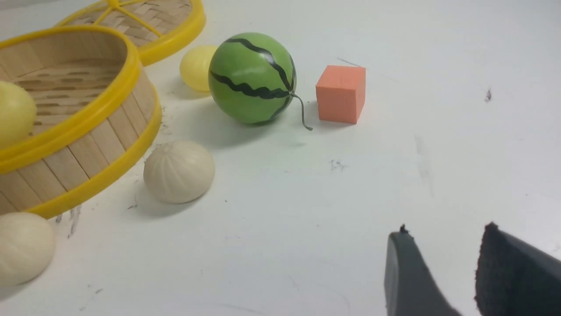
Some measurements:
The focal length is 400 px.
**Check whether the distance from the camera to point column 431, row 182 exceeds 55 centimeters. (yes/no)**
no

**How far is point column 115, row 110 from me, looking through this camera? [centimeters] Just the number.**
32

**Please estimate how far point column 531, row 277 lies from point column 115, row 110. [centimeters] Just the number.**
31

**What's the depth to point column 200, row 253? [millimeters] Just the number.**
278

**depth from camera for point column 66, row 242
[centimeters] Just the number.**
30

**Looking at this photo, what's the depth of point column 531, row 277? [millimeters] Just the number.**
86

